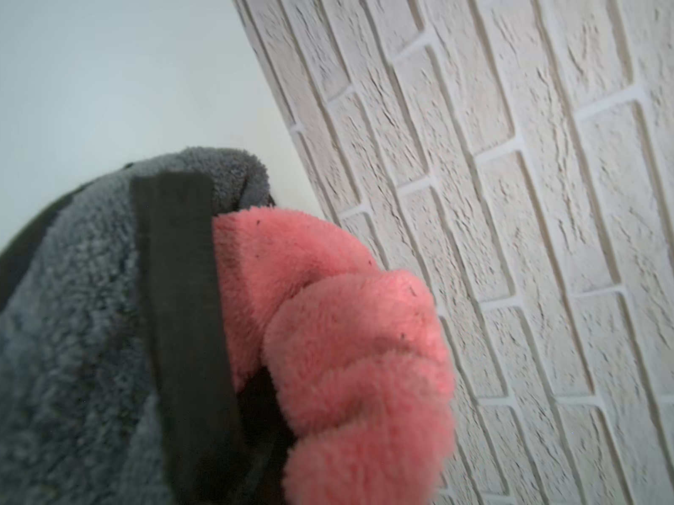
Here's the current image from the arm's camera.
1. Find the distance between the spot at column 298, row 84 and the camera. Answer in cm. Number only.
42.8
2. Depth of the spot at column 426, row 81 from the viewer, in cm? Number only.
35.7
3. What's the range from the camera to the spot at column 478, row 221, in cm? Number only.
38.4
4. Which one is more distant from the lens: the spot at column 609, row 174 or the spot at column 362, row 110?
spot at column 362, row 110
5. Quick sanity check: the spot at column 22, row 105 more than 8 cm out from the camera? Reply YES or NO.
YES
